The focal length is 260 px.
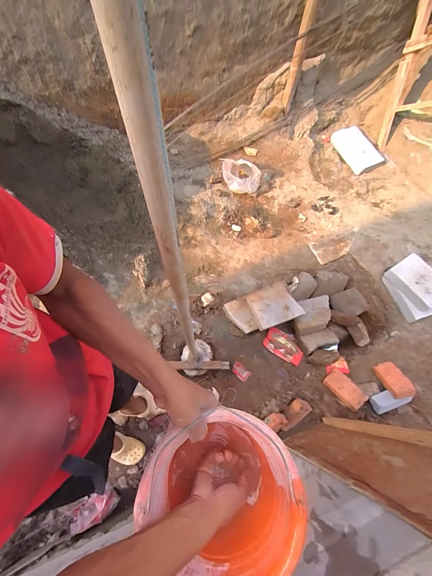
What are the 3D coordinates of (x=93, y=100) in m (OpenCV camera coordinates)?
(-0.672, -1.027, 1.402)

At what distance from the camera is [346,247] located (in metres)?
1.60

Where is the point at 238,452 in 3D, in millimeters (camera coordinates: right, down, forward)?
(43, 322, 501)

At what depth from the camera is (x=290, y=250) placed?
5.353ft

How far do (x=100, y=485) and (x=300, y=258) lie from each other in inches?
57.11

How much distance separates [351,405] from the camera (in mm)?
1239

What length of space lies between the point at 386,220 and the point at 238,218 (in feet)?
3.07

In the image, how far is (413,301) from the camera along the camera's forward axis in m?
1.37

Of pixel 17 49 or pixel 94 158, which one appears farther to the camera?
pixel 94 158

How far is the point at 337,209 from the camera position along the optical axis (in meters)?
1.65

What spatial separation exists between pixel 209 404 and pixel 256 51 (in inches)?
75.77

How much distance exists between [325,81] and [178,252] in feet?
7.22

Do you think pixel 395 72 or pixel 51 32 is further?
pixel 395 72

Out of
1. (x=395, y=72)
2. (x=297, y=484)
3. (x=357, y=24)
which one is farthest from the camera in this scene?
(x=395, y=72)

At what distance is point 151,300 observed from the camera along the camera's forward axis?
1.42 metres

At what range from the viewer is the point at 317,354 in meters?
1.37

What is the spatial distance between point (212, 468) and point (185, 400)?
20.0cm

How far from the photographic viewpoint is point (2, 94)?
3.785ft

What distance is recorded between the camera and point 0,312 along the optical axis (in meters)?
0.22

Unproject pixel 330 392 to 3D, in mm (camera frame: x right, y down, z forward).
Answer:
(579, 527, 1294)

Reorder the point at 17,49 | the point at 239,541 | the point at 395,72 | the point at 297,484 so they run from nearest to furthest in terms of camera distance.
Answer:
the point at 297,484
the point at 239,541
the point at 17,49
the point at 395,72

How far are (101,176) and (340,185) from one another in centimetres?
154.2

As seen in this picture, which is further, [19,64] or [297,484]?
[19,64]
